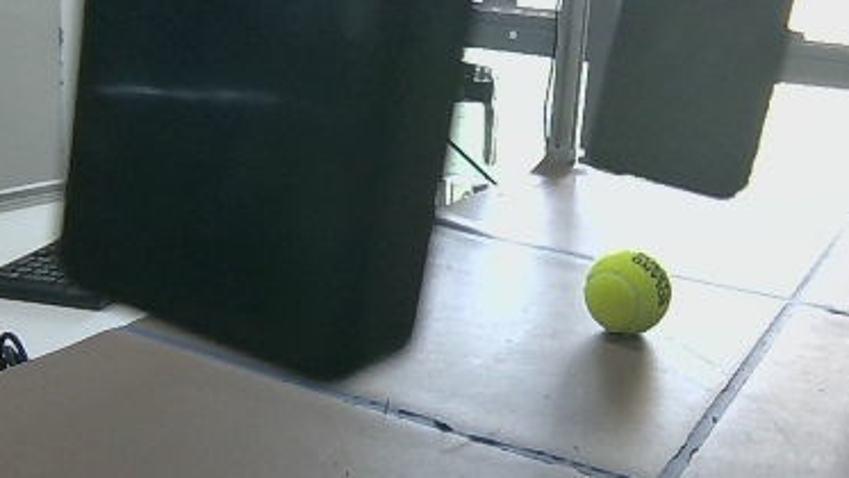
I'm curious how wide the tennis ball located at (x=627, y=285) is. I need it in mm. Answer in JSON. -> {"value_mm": 63}
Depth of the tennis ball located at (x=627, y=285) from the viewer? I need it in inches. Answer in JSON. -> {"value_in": 31.4}
